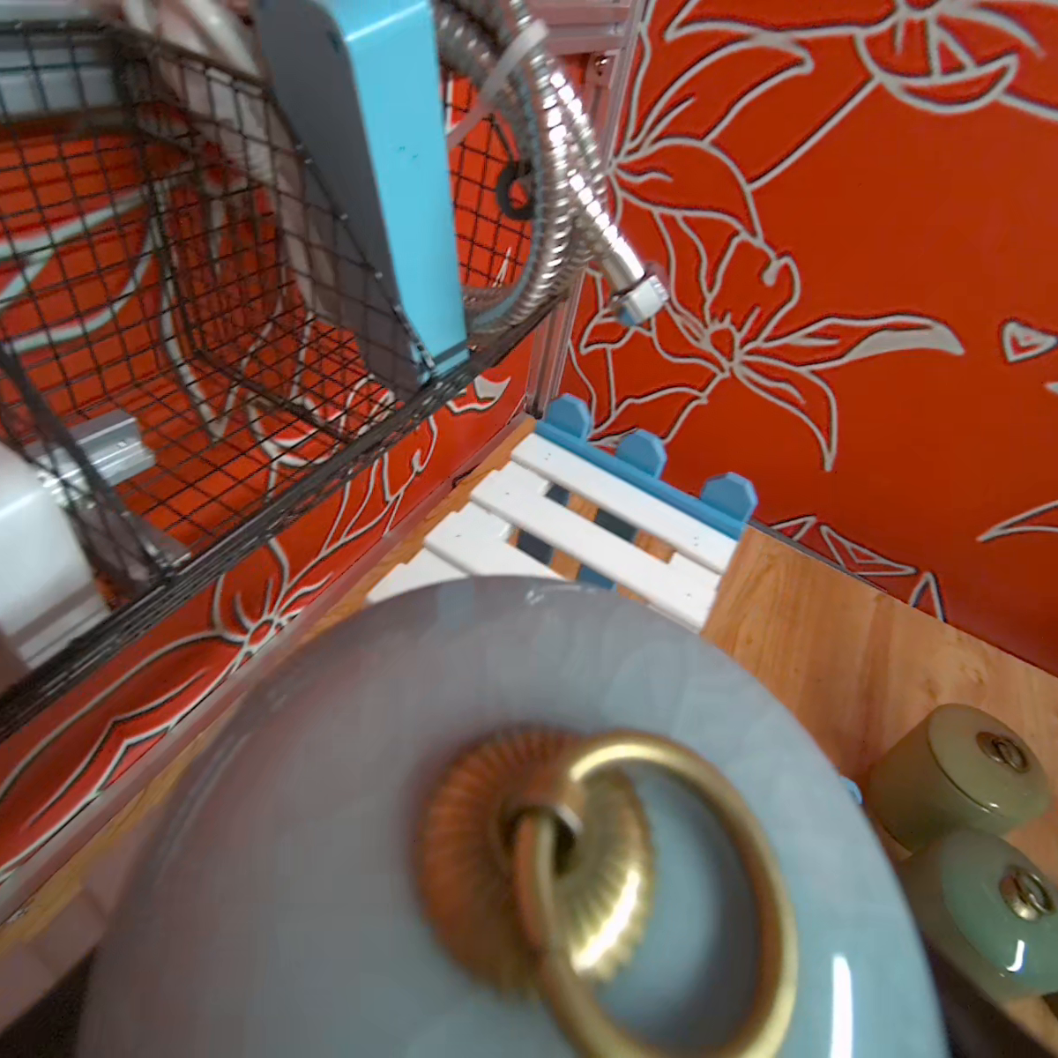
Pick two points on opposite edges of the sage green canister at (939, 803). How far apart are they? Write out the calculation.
Actual size ~ 11.1 cm
Edge pixels: (896, 840), (1019, 735)
Apparent size = sqrt((1019 - 896)**2 + (840 - 735)**2) = 162 px
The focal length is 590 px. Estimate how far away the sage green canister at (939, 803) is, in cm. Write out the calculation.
Depth = focal length * actual size / apparent size = 590 * 11.1 / 162 = 40.4 cm
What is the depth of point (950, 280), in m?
0.543
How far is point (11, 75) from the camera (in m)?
0.183
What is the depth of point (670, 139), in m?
0.599
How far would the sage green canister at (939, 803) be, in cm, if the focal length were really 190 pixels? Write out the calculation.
Depth = focal length * actual size / apparent size = 190 * 11.1 / 162 = 13.0 cm
